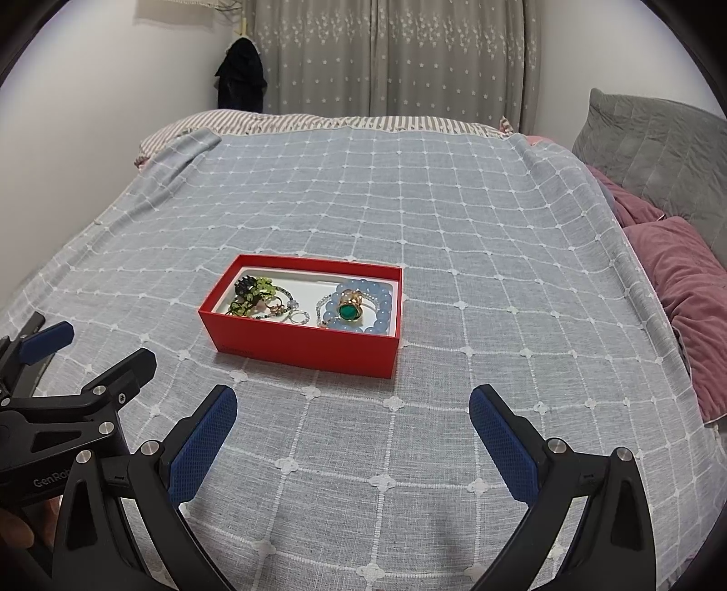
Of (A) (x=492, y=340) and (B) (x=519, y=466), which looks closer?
(B) (x=519, y=466)

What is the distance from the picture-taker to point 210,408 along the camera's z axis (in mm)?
79

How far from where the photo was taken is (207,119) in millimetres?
795

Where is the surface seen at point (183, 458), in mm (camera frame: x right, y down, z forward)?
(-47, 41, 57)

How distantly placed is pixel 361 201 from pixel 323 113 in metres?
2.059

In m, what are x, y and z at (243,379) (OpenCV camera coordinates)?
(-0.104, 0.068, 0.240)

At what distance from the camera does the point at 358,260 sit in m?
0.386

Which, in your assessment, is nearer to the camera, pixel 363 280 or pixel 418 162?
pixel 363 280

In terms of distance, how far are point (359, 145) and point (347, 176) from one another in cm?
15.4

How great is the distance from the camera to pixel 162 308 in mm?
306

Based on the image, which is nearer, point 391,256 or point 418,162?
point 391,256

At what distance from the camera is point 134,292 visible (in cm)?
33.2

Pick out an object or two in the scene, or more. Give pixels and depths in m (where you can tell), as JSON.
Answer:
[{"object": "red box", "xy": [304, 339], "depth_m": 0.223}, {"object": "green stone", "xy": [350, 309], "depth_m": 0.243}, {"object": "pale blue bead bracelet", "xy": [379, 314]}]

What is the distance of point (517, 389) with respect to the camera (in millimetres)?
223

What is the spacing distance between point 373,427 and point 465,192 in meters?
0.577

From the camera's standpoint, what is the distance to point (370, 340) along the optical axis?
0.212 m

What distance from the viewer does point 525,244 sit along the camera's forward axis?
434mm

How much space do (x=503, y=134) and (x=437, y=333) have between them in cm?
80.5
